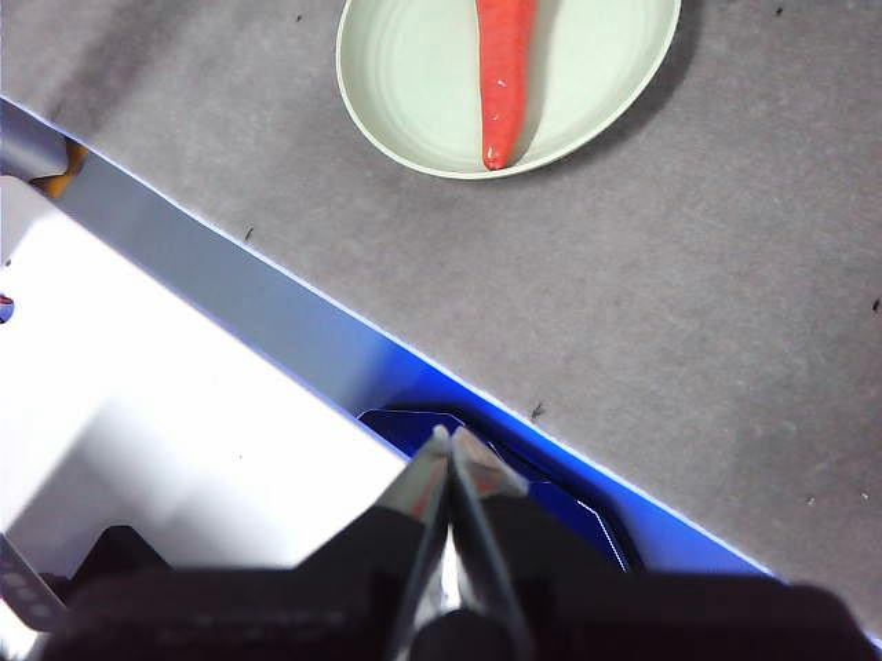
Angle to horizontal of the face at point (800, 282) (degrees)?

0°

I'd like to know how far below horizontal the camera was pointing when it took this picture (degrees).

67°

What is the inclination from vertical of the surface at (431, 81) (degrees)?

89°

